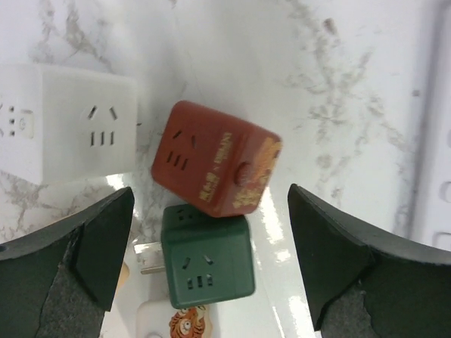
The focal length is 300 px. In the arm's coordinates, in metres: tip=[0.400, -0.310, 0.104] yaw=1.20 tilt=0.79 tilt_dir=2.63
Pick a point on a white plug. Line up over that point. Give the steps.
White plug: pixel (63, 122)
Where the gripper would land: (204, 184)
Offset right in the image ≈ -0.072 m
Offset up in the image ≈ 0.036 m
Image right, in the arm's axes = (cos(yaw), sin(yaw)) = (cos(1.20), sin(1.20)) = (0.362, 0.932)
Image up, in the arm's axes = (-sin(yaw), cos(yaw)) = (-0.932, 0.362)
Move = offset right × image right + offset up × image up = -0.072 × (0.362, 0.932) + 0.036 × (-0.932, 0.362) = (-0.060, -0.054) m
Target = tip + move = (0.400, -0.310) + (-0.060, -0.054) = (0.340, -0.364) m
Length of the move = √((-0.060)² + (-0.054)²) = 0.081 m
Lined up before moving (within 0.02 m)? 0.081 ≥ 0.02, so no
